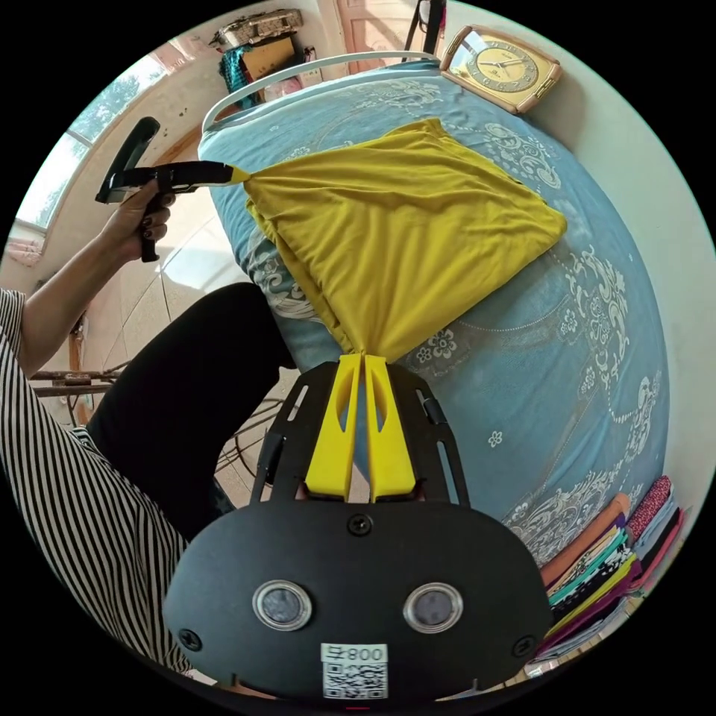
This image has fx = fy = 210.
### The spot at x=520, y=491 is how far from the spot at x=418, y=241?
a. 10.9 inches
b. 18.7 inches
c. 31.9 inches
b

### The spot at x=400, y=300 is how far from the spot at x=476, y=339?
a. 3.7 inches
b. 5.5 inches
b

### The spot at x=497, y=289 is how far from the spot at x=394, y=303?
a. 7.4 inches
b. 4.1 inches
a

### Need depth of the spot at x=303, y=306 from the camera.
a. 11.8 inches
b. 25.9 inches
a

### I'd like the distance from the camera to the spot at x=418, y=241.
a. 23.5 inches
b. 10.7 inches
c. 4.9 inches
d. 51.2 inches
b

